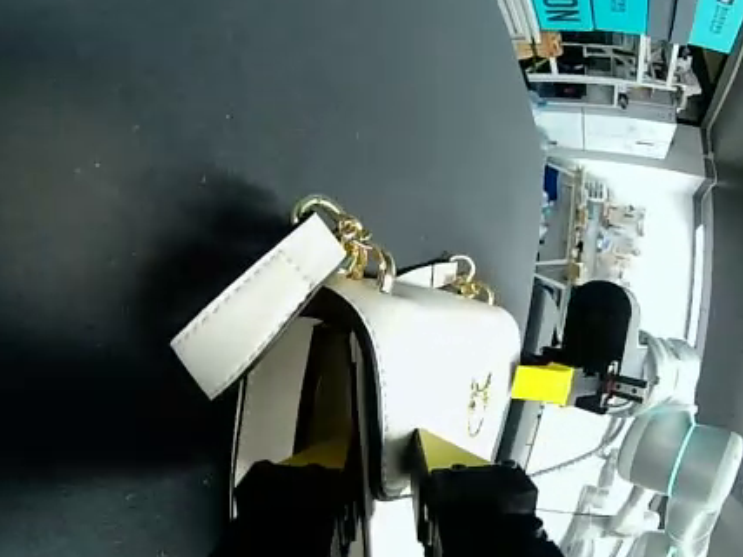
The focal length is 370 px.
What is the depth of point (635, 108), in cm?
290.1
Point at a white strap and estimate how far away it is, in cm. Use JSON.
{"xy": [221, 342], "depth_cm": 7.8}
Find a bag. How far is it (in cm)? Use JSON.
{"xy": [345, 359], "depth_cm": 10.6}
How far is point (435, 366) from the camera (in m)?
0.13
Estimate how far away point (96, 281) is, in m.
0.07
